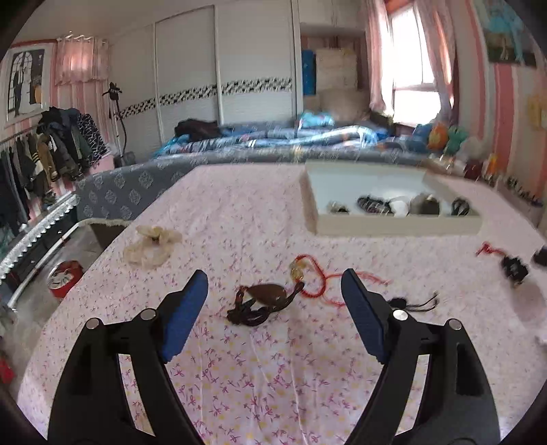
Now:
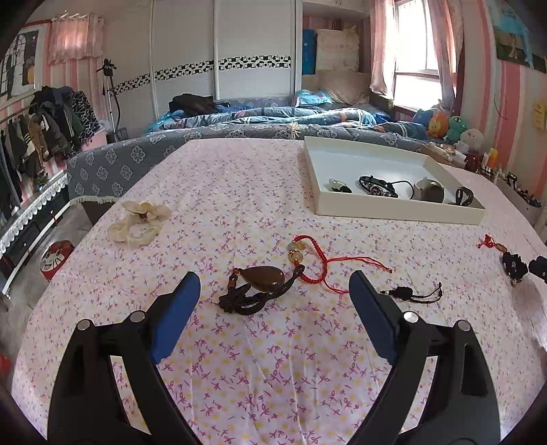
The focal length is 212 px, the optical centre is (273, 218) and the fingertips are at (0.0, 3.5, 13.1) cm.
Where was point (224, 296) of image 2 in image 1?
[232, 310]
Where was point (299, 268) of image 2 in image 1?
[299, 284]
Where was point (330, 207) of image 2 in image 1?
[330, 227]
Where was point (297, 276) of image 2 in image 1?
[298, 291]
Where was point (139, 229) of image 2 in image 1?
[152, 251]
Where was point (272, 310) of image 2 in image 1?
[275, 322]
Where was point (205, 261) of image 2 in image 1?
[214, 280]
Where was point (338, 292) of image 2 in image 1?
[336, 305]
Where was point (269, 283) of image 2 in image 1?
[272, 298]
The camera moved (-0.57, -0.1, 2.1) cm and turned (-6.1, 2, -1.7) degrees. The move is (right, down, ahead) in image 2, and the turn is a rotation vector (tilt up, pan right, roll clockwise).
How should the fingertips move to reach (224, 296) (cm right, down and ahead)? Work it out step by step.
In image 1: (232, 310)
Lens distortion: too large to triangulate
Estimated depth ≈ 15.6 cm
Right of the camera ≈ -3.9 cm
Down from the camera ≈ 6.2 cm
Offset = (right, down, depth) − fingertips = (-3.9, 6.2, 15.6) − (0.0, 3.5, 13.1) = (-3.9, 2.7, 2.5) cm
Is that point where the fingertips would close? no
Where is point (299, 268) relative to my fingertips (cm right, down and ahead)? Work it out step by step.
In image 1: (299, 284)
Lens distortion: too large to triangulate
Estimated depth ≈ 18.0 cm
Right of the camera ≈ 2.2 cm
Down from the camera ≈ 4.4 cm
Offset = (right, down, depth) − fingertips = (2.2, 4.4, 18.0) − (0.0, 3.5, 13.1) = (2.2, 0.9, 4.9) cm
Is that point where the fingertips would close? no
